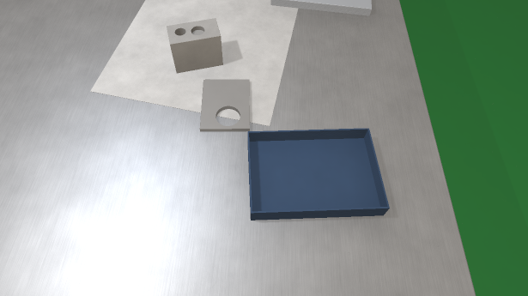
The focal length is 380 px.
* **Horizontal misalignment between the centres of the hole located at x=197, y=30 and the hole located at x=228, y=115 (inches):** 5.7 inches
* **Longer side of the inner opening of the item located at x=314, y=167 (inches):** 7.4 inches
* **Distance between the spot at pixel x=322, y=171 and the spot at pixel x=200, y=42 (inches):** 11.7 inches
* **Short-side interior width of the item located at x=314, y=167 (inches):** 5.0 inches
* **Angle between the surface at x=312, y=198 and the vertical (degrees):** 90 degrees
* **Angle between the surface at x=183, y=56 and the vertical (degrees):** 0 degrees
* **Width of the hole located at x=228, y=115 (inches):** 1.6 inches
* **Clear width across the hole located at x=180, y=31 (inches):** 0.7 inches
